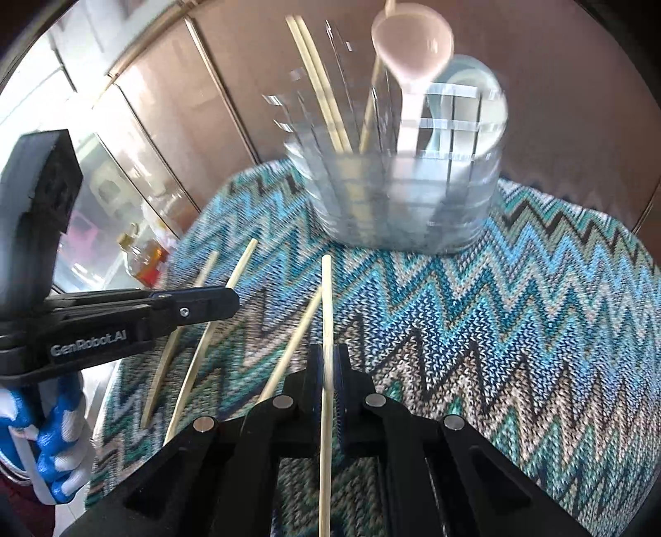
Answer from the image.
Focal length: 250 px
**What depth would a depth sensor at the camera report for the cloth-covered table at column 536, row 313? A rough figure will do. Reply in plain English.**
The cloth-covered table at column 536, row 313 appears at a camera distance of 14 centimetres.

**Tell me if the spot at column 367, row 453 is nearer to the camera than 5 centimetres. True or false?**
False.

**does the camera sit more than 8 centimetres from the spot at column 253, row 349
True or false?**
True.

